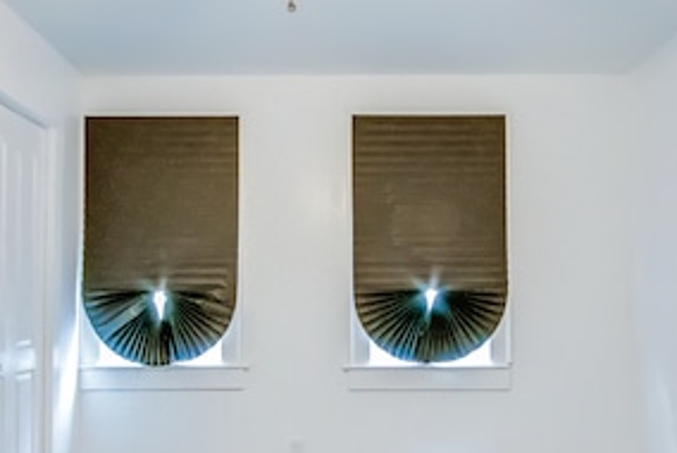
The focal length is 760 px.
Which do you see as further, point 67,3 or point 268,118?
point 268,118

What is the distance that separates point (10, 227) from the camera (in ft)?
11.8

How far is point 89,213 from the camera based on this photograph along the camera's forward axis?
173 inches

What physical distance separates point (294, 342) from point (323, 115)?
133 cm

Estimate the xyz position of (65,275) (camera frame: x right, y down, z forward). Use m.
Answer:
(-1.49, 0.28, 4.17)

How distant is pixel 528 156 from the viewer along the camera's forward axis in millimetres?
4482

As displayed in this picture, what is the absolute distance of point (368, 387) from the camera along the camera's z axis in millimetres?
4323

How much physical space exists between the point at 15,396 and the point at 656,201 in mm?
3402

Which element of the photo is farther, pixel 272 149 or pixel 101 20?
pixel 272 149

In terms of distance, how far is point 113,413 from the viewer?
4321mm

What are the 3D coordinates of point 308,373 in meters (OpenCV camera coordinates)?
(-0.17, 0.86, 4.34)

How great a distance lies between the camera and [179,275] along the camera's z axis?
4.33 meters

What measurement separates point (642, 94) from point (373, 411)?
2348 mm

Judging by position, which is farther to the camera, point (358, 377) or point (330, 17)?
point (358, 377)

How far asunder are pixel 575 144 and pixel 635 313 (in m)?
1.04

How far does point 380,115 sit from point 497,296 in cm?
124

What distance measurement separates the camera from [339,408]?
4326 mm

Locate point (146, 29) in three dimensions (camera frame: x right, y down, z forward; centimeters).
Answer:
(-92, -93, 375)

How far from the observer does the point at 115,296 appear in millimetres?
4329

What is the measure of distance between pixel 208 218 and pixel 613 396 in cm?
255

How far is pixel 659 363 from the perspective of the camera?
3957 mm
